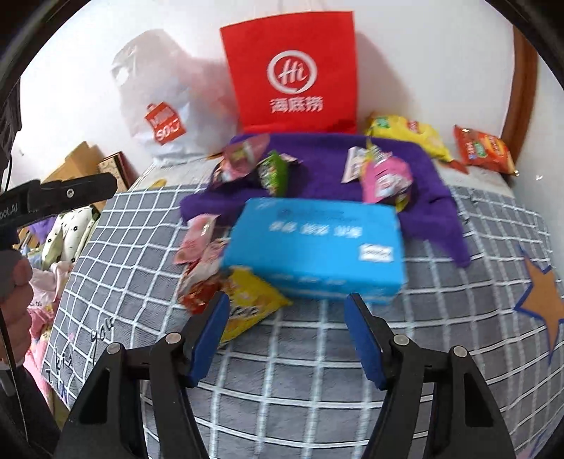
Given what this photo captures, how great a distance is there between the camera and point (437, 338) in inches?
6.17

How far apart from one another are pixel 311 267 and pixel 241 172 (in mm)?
173

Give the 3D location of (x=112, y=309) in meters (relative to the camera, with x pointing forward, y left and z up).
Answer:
(0.214, 0.235, -0.093)

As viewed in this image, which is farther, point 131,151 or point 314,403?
point 131,151

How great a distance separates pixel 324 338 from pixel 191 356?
141 mm

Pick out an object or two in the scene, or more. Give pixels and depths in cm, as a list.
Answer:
- blue box [314, 247]: 17.6 cm
- purple cloth [324, 166]: 34.0 cm

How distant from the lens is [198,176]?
1.257 ft

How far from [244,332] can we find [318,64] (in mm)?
398

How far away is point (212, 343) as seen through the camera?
3.26 inches

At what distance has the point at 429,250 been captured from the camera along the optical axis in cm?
22.0

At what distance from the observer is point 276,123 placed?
0.379 m

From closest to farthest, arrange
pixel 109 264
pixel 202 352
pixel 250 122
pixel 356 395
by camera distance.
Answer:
pixel 202 352, pixel 356 395, pixel 109 264, pixel 250 122

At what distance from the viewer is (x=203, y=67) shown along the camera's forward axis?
331 millimetres

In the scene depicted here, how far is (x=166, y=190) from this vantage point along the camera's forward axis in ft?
1.140

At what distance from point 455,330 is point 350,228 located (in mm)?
155

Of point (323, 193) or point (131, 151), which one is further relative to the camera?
point (131, 151)

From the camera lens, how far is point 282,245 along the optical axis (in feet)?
0.594

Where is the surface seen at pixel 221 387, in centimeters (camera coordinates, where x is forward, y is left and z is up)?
(15.5, 5.7, -13.0)
